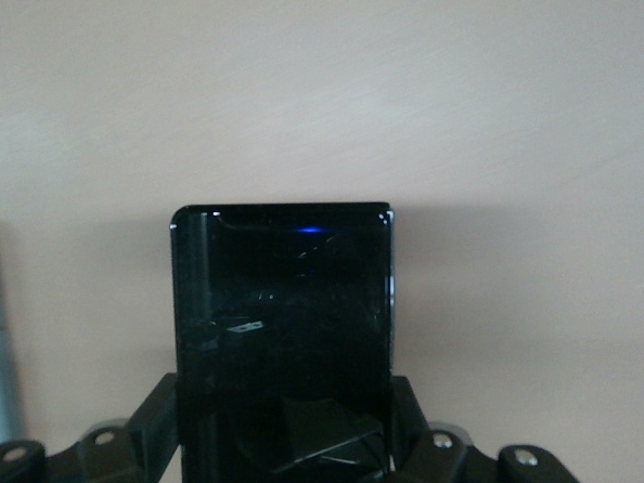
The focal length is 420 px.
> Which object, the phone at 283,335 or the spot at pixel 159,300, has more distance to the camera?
The spot at pixel 159,300
